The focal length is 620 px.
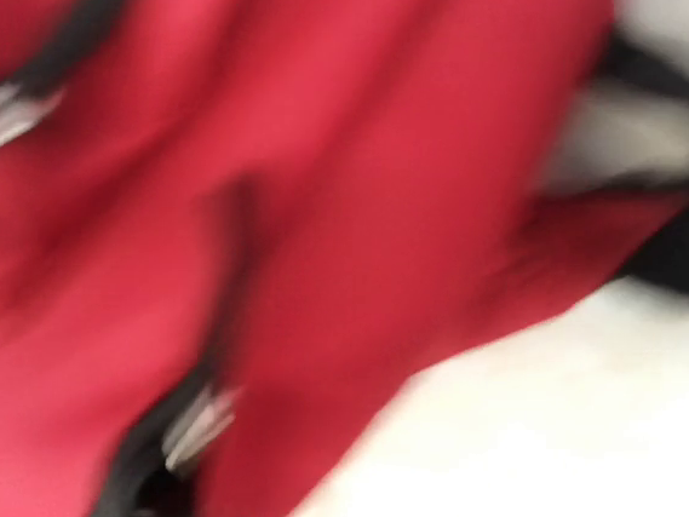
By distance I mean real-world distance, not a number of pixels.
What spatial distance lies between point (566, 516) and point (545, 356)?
55mm

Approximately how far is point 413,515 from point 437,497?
0.012 metres

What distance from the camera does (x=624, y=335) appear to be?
188mm

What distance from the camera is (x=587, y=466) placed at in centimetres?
19.0

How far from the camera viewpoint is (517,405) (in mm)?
199

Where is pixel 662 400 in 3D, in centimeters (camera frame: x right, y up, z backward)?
(10.2, -4.5, -18.3)

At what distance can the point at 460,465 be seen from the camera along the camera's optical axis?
8.09 inches

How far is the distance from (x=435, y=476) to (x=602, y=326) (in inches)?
3.02

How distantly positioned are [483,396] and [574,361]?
32 mm

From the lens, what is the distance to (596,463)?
189mm

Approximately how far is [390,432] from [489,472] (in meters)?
0.037

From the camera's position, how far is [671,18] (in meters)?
0.186

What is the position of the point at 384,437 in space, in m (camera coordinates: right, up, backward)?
(0.014, -0.064, -0.216)

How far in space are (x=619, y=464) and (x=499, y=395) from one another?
0.046 m

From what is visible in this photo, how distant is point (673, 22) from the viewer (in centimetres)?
18.5

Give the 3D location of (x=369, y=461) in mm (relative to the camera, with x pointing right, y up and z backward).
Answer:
(9, -74, -217)

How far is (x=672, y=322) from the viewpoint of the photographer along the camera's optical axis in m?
0.182

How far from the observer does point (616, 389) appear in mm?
188
